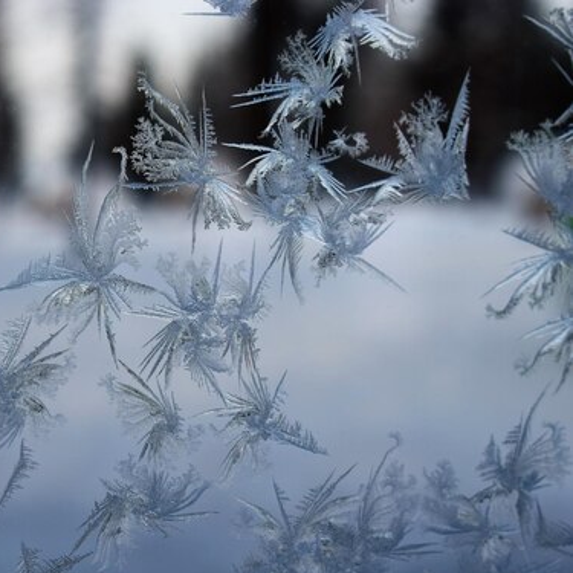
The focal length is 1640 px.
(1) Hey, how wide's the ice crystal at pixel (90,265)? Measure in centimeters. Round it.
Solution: 2
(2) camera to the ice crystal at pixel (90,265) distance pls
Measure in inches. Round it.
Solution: 7
